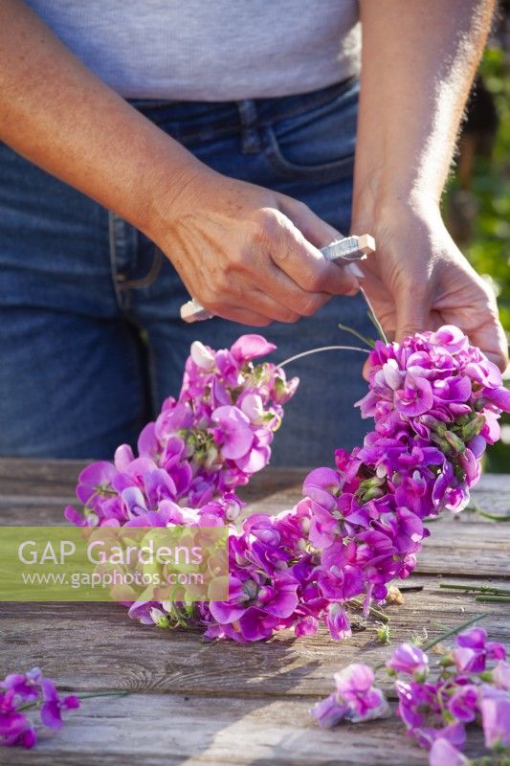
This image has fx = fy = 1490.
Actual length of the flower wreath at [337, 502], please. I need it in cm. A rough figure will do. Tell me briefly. It's about 27 centimetres long.
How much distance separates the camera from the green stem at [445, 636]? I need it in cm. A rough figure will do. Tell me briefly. 87 centimetres from the camera.
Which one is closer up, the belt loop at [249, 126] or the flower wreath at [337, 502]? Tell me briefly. The nearer one is the flower wreath.
